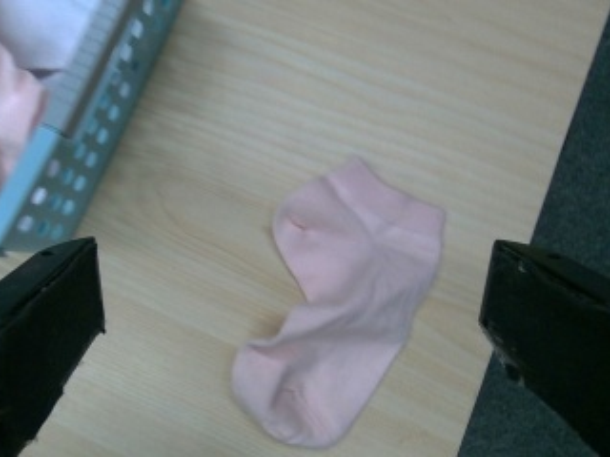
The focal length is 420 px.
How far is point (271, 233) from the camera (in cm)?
24.6
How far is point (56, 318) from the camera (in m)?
0.07
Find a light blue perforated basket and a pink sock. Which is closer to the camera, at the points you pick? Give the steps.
Light blue perforated basket: at (35, 214), depth ~ 20.2 cm
Pink sock: at (355, 233), depth ~ 23.8 cm
Depths: 20.2 < 23.8
Closer to the camera: light blue perforated basket
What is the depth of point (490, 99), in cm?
25.0
